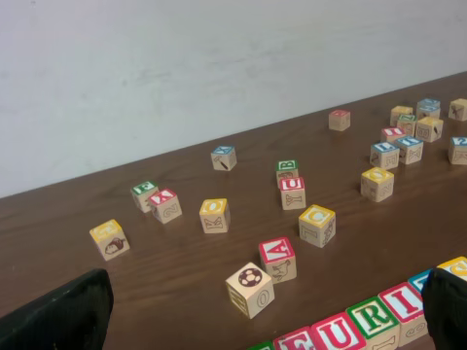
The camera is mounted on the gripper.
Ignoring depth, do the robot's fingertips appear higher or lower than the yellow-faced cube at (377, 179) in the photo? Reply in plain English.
In the photo, the robot's fingertips appear lower than the yellow-faced cube at (377, 179).
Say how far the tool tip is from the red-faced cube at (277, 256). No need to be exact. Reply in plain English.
Approximately 21 cm.
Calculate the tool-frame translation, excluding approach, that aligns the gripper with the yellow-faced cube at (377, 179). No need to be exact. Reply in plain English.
Go 14 cm to the right and 10 cm down.
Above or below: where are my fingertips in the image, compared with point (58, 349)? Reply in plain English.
The fingertips appear above point (58, 349) in the image.
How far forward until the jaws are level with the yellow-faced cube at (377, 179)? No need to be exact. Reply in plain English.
It's 28 cm.
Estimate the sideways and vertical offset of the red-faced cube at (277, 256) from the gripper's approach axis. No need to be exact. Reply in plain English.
The in-plane displacement from the gripper axis to the red-faced cube at (277, 256) amounts to 1 cm to the right and 13 cm down.
